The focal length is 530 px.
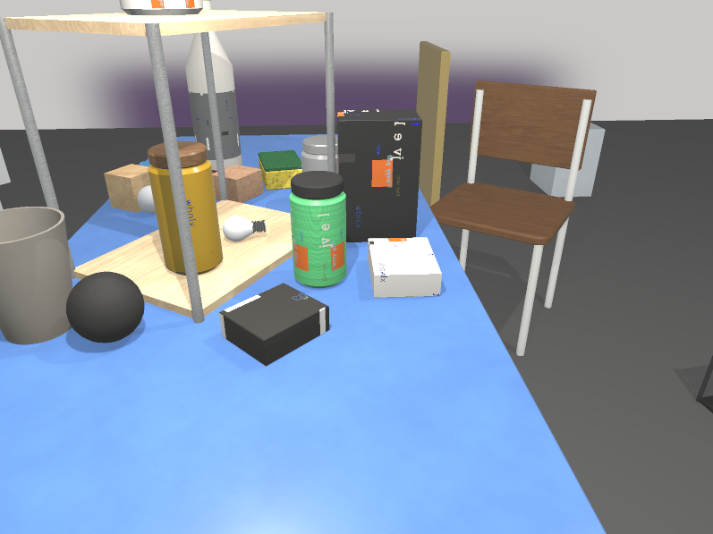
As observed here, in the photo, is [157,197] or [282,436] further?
[157,197]

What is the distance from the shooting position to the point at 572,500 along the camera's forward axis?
0.352m

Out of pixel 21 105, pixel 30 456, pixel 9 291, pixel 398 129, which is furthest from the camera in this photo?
pixel 398 129

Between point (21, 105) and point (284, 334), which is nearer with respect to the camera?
point (284, 334)

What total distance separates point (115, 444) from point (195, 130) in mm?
631

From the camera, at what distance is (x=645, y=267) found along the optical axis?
250.0 cm

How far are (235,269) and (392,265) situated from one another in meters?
0.183

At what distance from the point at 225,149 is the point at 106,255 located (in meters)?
0.327

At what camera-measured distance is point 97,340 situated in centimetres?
48.6

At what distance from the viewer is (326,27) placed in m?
0.629

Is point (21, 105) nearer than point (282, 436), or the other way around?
point (282, 436)

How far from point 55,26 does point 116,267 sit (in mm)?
264

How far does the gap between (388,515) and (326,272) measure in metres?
0.295

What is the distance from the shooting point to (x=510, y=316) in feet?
6.958

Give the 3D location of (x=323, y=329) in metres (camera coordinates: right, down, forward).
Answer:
(-0.032, 0.061, 0.520)

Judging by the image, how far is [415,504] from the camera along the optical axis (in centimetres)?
34.9

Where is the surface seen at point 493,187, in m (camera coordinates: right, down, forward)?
(0.538, -0.313, 2.102)

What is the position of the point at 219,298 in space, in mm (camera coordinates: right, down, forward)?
(-145, 33, 564)

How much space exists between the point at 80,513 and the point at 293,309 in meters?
0.235

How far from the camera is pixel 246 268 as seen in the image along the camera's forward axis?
0.624 metres

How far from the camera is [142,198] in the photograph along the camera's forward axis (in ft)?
2.548

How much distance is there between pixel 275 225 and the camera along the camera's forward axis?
0.737 metres

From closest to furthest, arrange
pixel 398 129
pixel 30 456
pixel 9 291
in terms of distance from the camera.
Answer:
1. pixel 30 456
2. pixel 9 291
3. pixel 398 129
